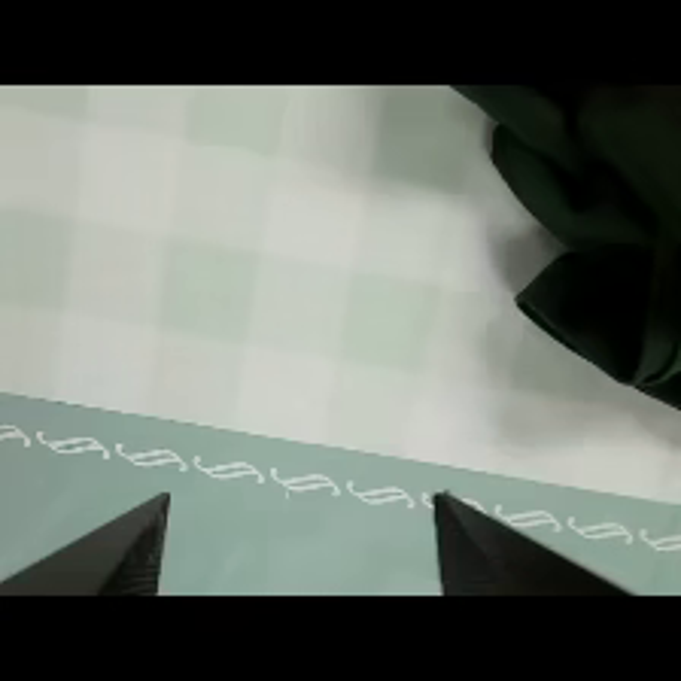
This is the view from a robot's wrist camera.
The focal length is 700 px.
### please estimate depth for the point at 649,490
Roughly is fine. Use a full sentence.
The camera is separated from the point at 649,490 by 0.34 m.

### Estimate how far from the lens the point at 335,110 is. Roughly is fine. Use a full sentence.
Looking through the camera, the point at 335,110 is about 0.30 m away.

### Estimate how far from the lens the point at 247,272 is. Roughly is fine. Use a full sentence.
The distance between the lens and the point at 247,272 is 0.31 m.

### What's the z-distance of the point at 259,296 from the camera? Roughly is fine. Use a full sentence.
From the lens, the point at 259,296 is about 0.31 m away.

